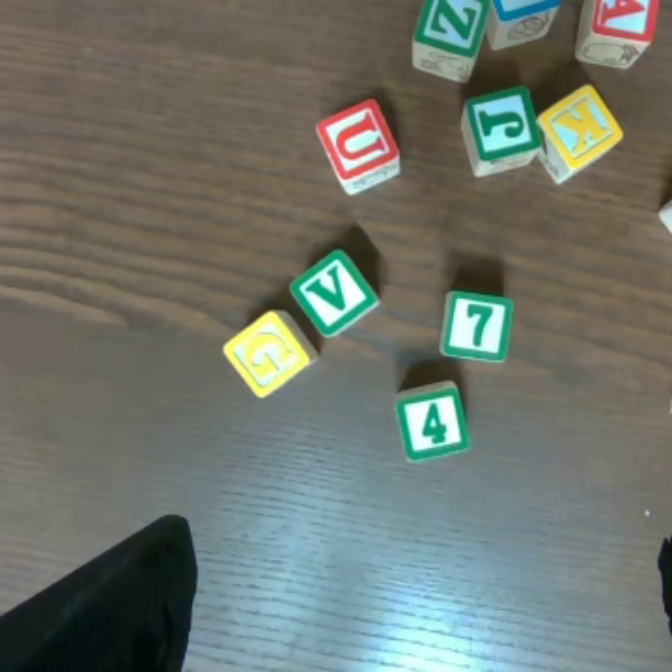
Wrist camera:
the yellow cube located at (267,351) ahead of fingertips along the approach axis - 17.7 cm
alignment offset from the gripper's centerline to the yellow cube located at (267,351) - left 7.1 cm, down 5.7 cm
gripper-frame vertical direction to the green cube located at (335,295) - down
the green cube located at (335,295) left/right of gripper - left
